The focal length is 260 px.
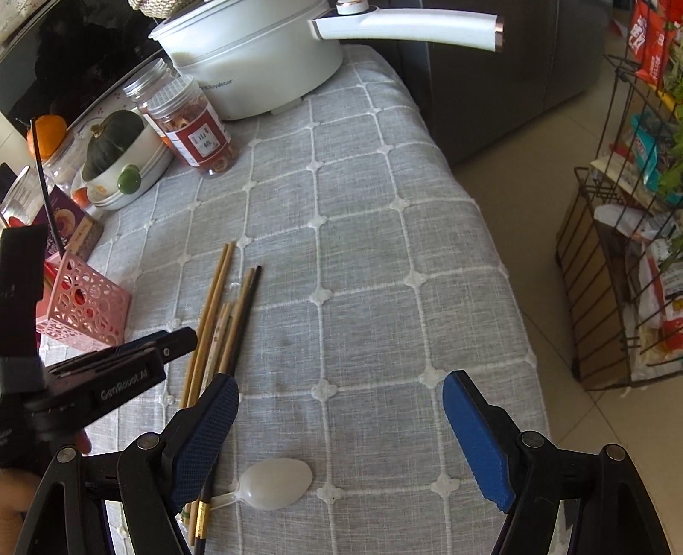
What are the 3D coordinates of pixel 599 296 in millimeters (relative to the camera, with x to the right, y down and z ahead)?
(343, 12, 314)

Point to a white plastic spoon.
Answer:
(277, 482)

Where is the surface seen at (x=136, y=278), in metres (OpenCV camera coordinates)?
(-0.234, -0.010, 0.301)

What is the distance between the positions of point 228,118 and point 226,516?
43.9 centimetres

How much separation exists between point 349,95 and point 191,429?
0.389 meters

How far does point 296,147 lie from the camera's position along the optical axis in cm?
31.9

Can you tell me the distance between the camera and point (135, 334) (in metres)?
0.269

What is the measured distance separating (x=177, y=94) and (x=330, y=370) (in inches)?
11.40

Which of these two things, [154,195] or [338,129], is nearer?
[338,129]

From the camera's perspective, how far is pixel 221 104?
1.072 ft

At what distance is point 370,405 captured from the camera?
19.2 cm

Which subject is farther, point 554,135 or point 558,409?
point 554,135

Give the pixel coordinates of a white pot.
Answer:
[256, 63]

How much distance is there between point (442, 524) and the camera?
14.3cm

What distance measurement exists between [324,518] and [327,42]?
483mm

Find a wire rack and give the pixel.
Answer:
[618,256]

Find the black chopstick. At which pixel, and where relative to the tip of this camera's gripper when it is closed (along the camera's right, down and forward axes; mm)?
(249,301), offset (-78, -25, 120)

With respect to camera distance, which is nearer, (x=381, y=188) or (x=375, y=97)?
(x=381, y=188)

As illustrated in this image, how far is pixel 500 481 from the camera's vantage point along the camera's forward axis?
0.060m

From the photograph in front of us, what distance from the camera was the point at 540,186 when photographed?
1.852ft

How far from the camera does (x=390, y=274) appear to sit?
229 millimetres
